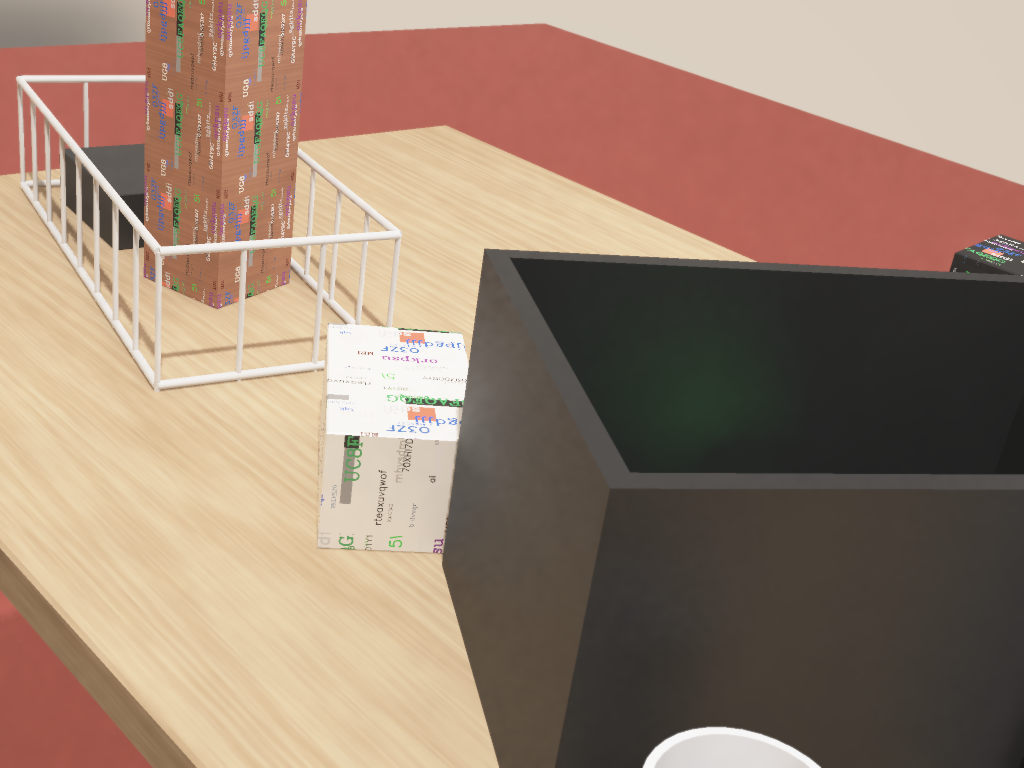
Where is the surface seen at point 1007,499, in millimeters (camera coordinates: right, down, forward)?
(167, 39, 431)

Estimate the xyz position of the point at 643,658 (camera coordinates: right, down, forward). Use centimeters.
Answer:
(4.4, 9.2, 43.0)

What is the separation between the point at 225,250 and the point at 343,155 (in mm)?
504

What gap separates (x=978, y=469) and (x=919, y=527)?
27.0cm

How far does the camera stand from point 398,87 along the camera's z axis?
511.4 centimetres

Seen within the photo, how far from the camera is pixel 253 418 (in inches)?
29.44

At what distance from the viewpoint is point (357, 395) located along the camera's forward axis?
64.7cm

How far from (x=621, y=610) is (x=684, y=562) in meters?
0.026

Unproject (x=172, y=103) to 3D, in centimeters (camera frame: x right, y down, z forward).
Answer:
(-22.2, -18.3, 83.6)

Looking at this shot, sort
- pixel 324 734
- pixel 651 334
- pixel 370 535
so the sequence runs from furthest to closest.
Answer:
pixel 370 535 > pixel 651 334 > pixel 324 734

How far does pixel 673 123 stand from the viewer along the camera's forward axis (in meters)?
5.199

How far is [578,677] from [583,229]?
739mm

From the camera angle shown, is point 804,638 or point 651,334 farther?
point 651,334

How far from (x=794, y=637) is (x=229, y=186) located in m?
0.538

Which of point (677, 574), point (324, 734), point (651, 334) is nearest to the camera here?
point (677, 574)

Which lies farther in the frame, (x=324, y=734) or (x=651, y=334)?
(x=651, y=334)

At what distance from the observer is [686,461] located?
63.2cm

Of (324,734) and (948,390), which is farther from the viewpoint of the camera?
(948,390)

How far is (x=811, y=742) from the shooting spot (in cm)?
46.6

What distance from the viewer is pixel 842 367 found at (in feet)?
2.054

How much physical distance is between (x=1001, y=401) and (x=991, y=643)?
0.743 ft

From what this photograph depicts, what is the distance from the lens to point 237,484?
682 mm

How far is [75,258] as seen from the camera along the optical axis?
90.4 centimetres
